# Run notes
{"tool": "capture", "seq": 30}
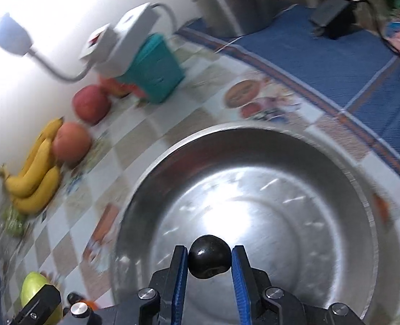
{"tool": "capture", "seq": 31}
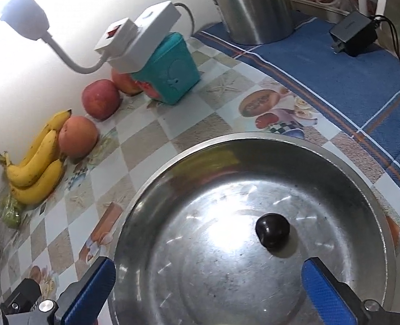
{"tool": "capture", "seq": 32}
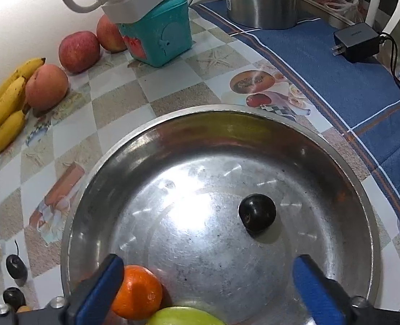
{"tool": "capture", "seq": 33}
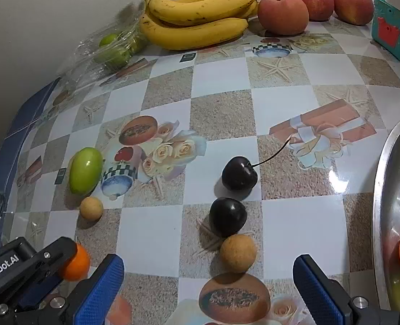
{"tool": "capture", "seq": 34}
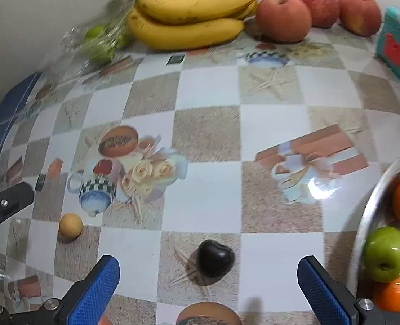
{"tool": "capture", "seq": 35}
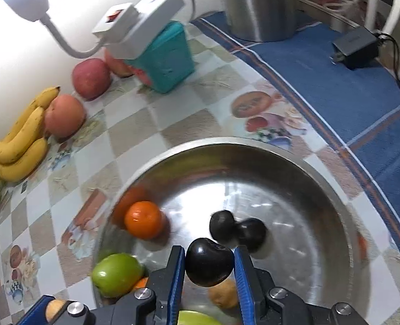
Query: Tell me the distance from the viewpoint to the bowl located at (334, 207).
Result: Approximately 14.6 cm.
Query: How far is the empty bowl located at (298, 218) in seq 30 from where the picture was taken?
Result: Approximately 16.4 cm.
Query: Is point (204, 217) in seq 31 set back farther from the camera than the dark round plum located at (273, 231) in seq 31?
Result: Yes.
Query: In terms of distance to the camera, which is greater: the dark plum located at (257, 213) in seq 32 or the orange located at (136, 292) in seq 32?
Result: The dark plum.
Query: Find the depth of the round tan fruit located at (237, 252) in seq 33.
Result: Approximately 13.2 cm.
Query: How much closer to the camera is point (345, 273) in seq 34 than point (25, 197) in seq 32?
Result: 8.1 cm.
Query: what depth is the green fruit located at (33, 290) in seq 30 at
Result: Approximately 11.5 cm.
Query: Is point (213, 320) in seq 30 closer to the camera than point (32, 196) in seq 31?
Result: Yes.
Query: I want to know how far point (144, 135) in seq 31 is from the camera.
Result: Approximately 29.9 cm.
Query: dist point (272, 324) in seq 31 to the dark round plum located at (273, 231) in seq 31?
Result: Approximately 7.5 cm.
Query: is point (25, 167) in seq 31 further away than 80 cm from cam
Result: No.
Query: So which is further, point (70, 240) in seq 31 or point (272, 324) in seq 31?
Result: Point (70, 240) in seq 31.
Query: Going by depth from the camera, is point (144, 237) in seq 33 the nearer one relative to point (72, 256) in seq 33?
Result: No.
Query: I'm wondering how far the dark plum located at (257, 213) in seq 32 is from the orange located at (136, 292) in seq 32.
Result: Approximately 9.5 cm.
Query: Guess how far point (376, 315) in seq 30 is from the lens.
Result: Approximately 9.5 cm.
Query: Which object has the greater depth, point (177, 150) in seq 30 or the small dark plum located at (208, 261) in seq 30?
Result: Point (177, 150) in seq 30.
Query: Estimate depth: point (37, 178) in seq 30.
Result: Approximately 33.1 cm.
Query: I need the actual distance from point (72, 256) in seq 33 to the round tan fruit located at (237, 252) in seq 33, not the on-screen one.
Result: Approximately 12.6 cm.
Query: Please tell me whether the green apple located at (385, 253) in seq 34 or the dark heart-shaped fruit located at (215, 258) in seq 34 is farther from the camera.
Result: The dark heart-shaped fruit.
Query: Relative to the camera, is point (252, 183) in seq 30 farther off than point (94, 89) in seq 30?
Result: No.
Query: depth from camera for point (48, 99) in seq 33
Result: Approximately 43.1 cm.
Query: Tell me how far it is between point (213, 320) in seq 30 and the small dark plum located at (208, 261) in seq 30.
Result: Approximately 9.0 cm.
